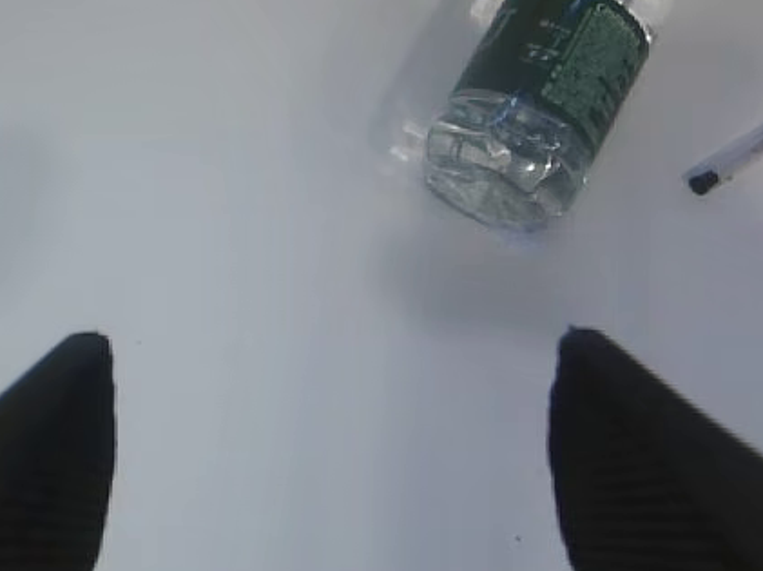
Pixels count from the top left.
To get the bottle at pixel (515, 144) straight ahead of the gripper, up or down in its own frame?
Down
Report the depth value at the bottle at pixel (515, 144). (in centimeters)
Approximately 31.4 cm
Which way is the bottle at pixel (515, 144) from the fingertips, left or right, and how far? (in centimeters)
Right by 6.7 cm
